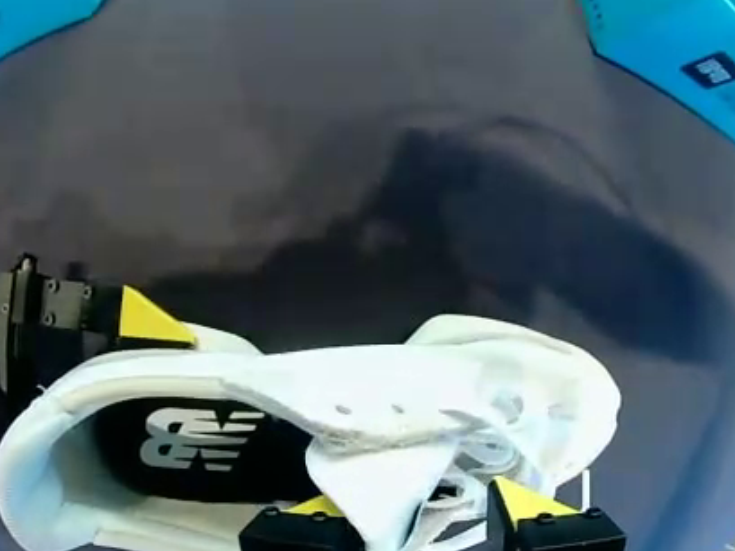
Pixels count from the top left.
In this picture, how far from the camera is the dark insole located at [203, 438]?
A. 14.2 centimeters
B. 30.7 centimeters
A
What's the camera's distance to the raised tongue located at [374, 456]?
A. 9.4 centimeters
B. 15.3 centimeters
A
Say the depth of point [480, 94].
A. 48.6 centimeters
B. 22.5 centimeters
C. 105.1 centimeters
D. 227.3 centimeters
B
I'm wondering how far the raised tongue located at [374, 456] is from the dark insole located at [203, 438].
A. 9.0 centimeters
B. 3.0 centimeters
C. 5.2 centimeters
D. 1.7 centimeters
A
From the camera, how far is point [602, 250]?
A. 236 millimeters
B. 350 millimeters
A
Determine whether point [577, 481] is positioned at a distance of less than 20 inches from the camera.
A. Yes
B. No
A
